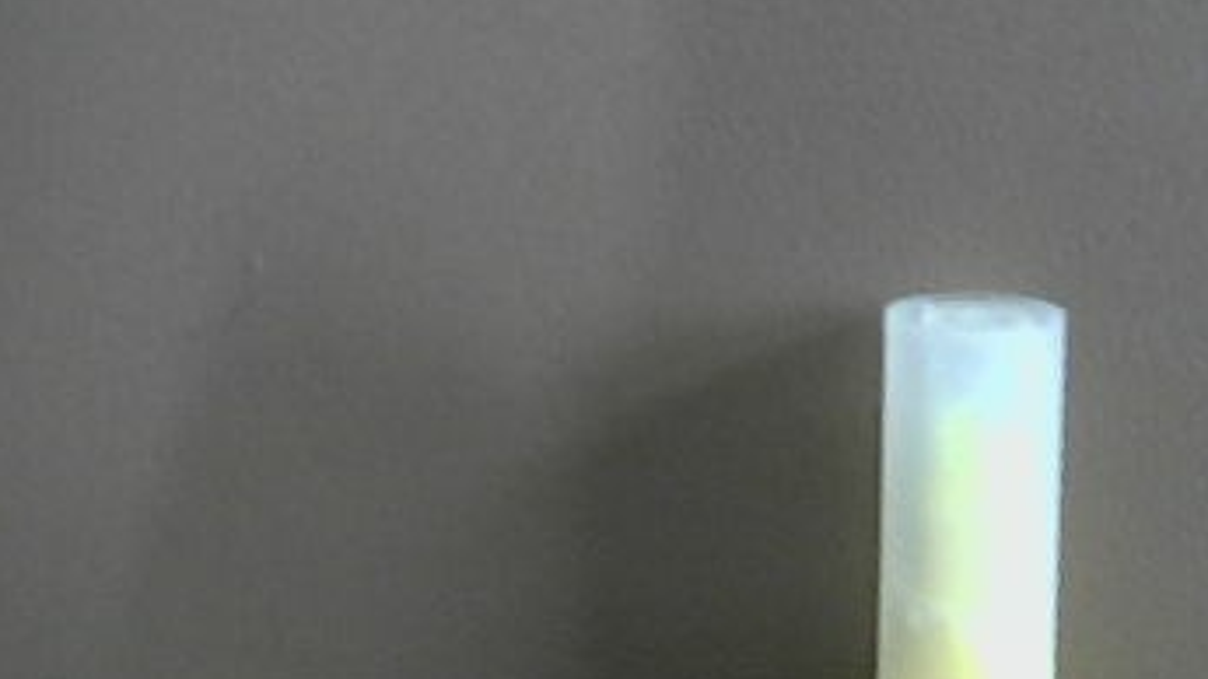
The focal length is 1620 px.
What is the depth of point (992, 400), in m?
0.14
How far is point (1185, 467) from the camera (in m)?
0.15
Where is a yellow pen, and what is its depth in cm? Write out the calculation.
Pixel: (971, 365)
Edge pixels: (879, 635), (1050, 638)
Size in pixels = √((1050 - 879)² + (638 - 635)²) = 171 px
True size ≈ 1.5 cm
Depth = focal length · true size / size in pixels = 1620 · 1.5 / 171 = 14.2 cm
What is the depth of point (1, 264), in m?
0.14
